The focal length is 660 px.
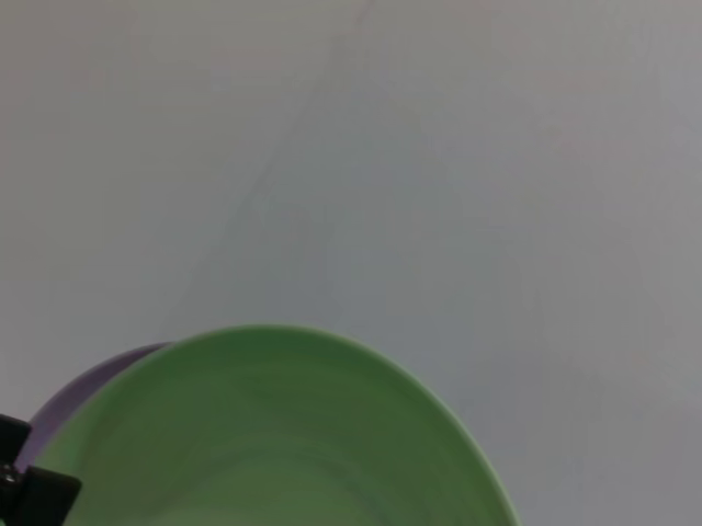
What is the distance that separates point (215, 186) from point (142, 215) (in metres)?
0.071

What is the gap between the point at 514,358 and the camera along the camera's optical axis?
1.811 feet

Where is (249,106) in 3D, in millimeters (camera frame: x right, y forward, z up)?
(-104, 634, 150)

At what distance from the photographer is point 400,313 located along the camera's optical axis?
1.870ft

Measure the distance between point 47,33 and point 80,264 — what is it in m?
0.241

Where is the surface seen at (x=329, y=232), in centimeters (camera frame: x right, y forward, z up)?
(-2.6, 59.4, 2.9)

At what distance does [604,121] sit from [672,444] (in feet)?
0.911

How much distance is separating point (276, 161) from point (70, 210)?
7.60 inches

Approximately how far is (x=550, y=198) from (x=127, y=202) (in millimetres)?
380

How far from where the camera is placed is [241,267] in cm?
59.2

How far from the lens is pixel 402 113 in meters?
0.618

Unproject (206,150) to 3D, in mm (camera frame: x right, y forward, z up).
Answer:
(-142, 625, 107)

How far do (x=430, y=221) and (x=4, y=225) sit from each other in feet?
1.267

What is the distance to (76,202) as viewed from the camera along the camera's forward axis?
24.18 inches

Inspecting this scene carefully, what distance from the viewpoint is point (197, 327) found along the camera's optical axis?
0.578 meters

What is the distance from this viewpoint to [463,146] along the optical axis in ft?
1.977

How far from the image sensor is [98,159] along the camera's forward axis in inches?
24.60

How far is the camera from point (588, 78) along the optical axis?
0.605 meters
